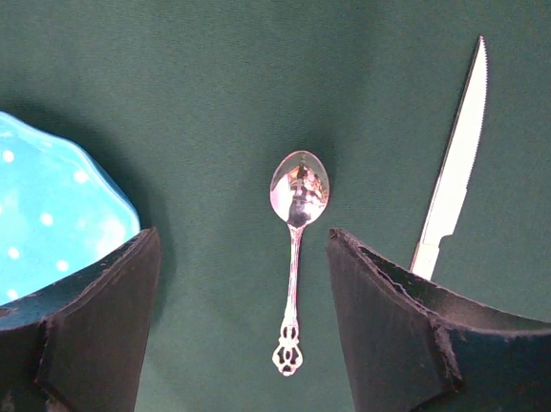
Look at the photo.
[request] Is the plate seen at [0, 211] to the right of the knife seen at [464, 141] or to the left of it, in the image?
[reply] Left.
[request] To reach the plate seen at [0, 211], does the spoon seen at [298, 189] need to go left or right, judging by the image?
[reply] Left.
[request] In this photo, would you say the knife seen at [464, 141] is down or up from the plate seen at [0, 211]?
[reply] Up.
